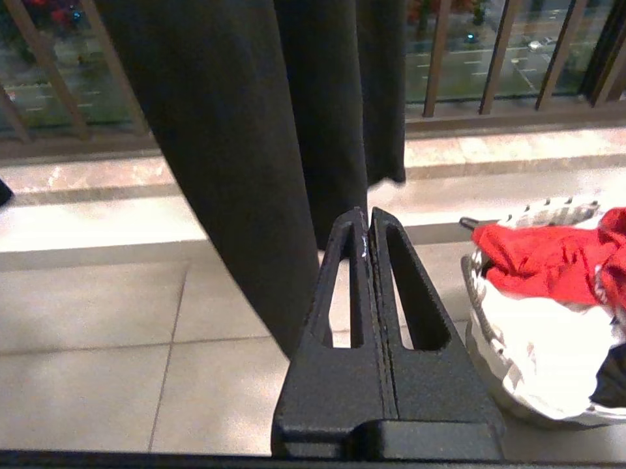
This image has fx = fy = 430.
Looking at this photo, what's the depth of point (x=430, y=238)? 108.6 centimetres
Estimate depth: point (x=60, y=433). 84.0 centimetres
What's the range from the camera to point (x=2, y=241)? 107.0 centimetres
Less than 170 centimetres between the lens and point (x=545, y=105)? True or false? true
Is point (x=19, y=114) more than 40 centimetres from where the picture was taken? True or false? true
